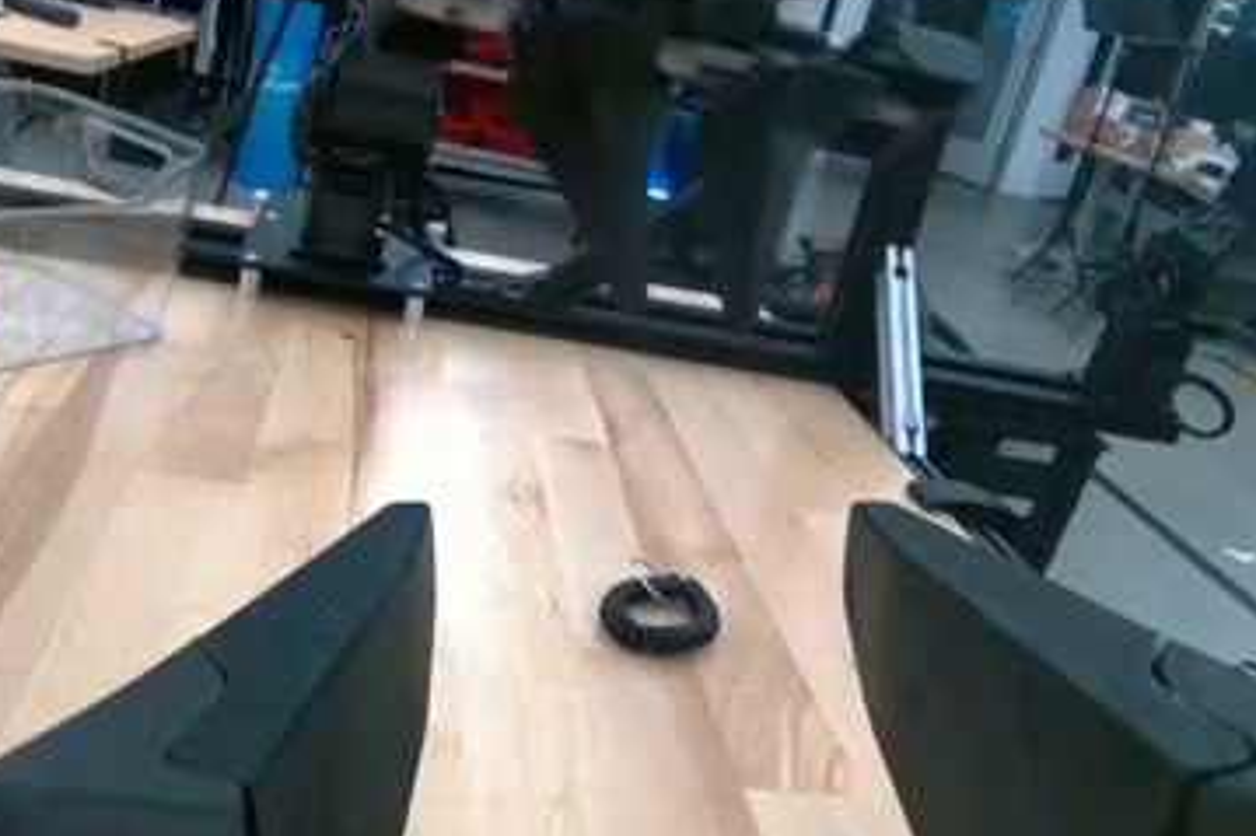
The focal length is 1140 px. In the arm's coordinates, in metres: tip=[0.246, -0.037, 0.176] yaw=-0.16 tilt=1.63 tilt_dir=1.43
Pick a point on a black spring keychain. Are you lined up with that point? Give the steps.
Black spring keychain: pixel (648, 638)
Going straight down, the gripper lands: below the picture
Offset right in the picture: about 0.070 m
Offset up in the picture: about 0.297 m
Picture right, in the arm's axes = (cos(yaw), sin(yaw)) = (cos(-0.16), sin(-0.16)) = (0.987, -0.159)
Picture up, in the arm's axes = (-sin(yaw), cos(yaw)) = (0.159, 0.987)
Move = offset right * picture right + offset up * picture up = 0.070 * (0.987, -0.159) + 0.297 * (0.159, 0.987) = (0.116, 0.282) m
New position = tip + move = (0.246, -0.037) + (0.116, 0.282) = (0.362, 0.245) m
Length of the move = sqrt(0.116^2 + 0.282^2) = 0.305 m
Lined up (within 0.02 m)? 0.305 >= 0.02, so no
